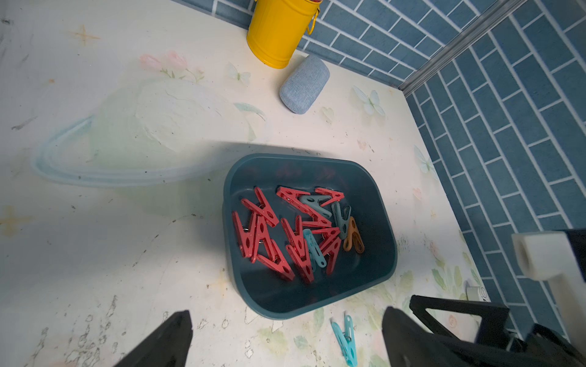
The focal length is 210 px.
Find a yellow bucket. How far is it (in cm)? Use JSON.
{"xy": [281, 18], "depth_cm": 32.3}
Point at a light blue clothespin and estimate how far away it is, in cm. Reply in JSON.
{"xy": [316, 254], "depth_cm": 28.4}
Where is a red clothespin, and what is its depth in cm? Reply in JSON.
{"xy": [263, 210], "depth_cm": 27.6}
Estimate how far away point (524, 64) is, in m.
0.494
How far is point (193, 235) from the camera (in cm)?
23.7
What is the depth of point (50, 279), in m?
0.174
